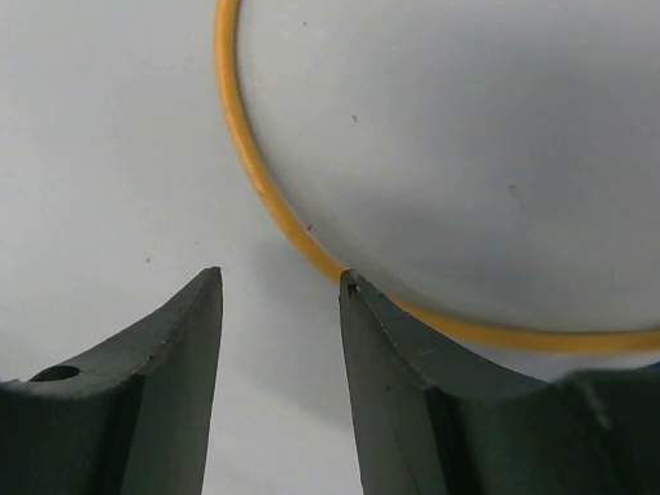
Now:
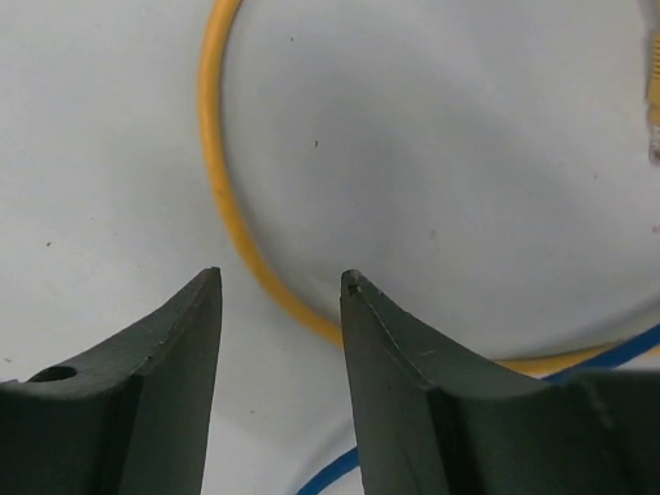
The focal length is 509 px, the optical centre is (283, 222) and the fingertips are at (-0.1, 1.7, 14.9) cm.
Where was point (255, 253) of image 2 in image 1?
[311, 243]
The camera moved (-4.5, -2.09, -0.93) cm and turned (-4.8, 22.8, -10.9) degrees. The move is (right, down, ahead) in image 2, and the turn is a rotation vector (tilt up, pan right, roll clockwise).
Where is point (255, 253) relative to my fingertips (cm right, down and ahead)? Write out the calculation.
Same point in image 1: (311, 243)
Lens distortion: small
Without the rotation = (311, 243) rotated by (4.8, -22.8, 10.9) degrees = (102, 185)
Shift in x = 102 - 255 = -153 px
Pixels from centre = 102 - 283 = -181 px
Depth = (focal length × move right - pixels from centre × move ahead) / shift = (509 × (-4.5) - (-181) × (-0.93)) / (-153) = (-2290.5 - 168.33) / (-153) = -2458.83 / (-153) = 16.1 cm
Right of the camera = (x - centre x) × depth / focal length = (255 - 283) × 16.1 / 509 = -0.9 cm
Down from the camera = (y - centre y) × depth / focal length = (253 - 222) × 16.1 / 509 = 1.0 cm
From the fingertips = (right, down, depth) - fingertips = (-0.9, 1.0, 16.1) - (-0.1, 1.7, 14.9) = (-0.8, -0.7, 1.2) cm
Between the fingers? maybe
